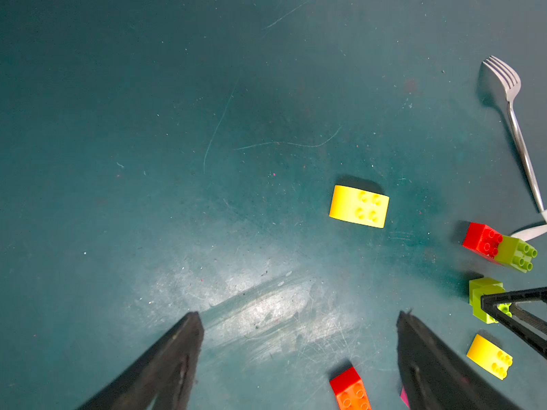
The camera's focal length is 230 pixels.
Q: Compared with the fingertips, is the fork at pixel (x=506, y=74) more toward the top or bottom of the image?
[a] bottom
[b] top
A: b
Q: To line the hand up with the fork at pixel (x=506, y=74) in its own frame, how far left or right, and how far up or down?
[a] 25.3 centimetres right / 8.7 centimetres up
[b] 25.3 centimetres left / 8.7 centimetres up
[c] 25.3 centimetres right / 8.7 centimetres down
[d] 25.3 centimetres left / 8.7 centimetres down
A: a
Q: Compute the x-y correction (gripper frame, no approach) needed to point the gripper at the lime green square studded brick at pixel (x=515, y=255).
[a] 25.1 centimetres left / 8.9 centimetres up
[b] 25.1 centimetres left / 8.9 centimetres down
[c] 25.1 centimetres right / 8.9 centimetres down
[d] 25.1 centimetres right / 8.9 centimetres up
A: c
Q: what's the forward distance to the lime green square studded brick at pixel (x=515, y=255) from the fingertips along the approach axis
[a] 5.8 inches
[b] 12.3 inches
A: a
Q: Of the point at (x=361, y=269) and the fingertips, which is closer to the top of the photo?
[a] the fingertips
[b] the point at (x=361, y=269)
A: b
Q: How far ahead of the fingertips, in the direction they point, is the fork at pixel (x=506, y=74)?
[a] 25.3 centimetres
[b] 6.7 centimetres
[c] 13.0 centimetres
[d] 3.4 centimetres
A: a
